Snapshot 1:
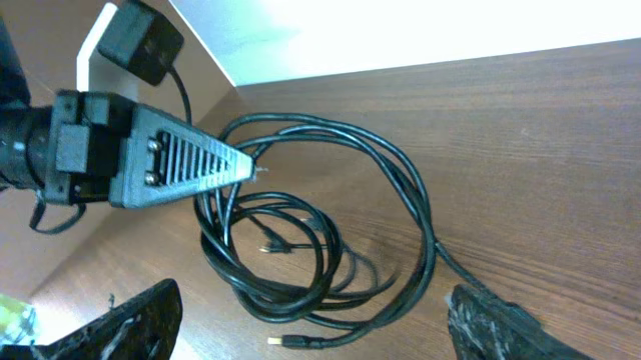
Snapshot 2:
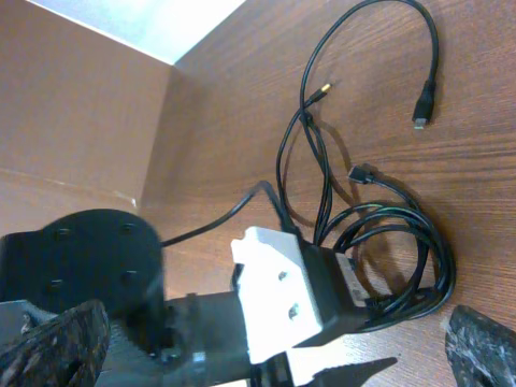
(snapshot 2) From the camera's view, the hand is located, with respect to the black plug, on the left.
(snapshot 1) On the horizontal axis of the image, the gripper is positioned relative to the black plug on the right.
